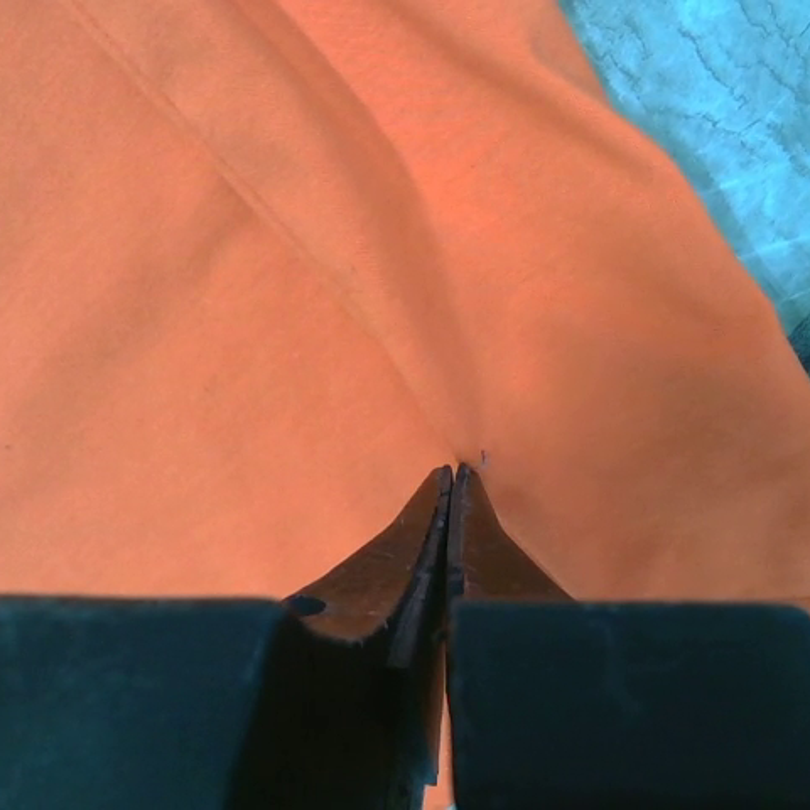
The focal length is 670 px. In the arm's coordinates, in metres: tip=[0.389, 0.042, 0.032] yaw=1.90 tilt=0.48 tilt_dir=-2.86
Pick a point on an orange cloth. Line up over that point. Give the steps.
Orange cloth: pixel (270, 260)
Going straight down, the gripper lands at: (454, 457)
Gap right in the image: about -0.040 m
Gap up in the image: about 0.046 m
Image right, in the arm's axes = (cos(yaw), sin(yaw)) = (cos(1.90), sin(1.90)) = (-0.323, 0.946)
Image up, in the arm's axes = (-sin(yaw), cos(yaw)) = (-0.946, -0.323)
Move = gap right * image right + gap up * image up = -0.040 * (-0.323, 0.946) + 0.046 * (-0.946, -0.323) = (-0.031, -0.053) m
New position = tip + move = (0.389, 0.042) + (-0.031, -0.053) = (0.358, -0.011) m
Length of the move = sqrt((-0.031)^2 + (-0.053)^2) = 0.061 m
Lined up before moving (within 0.02 m)? 0.061 >= 0.02, so no
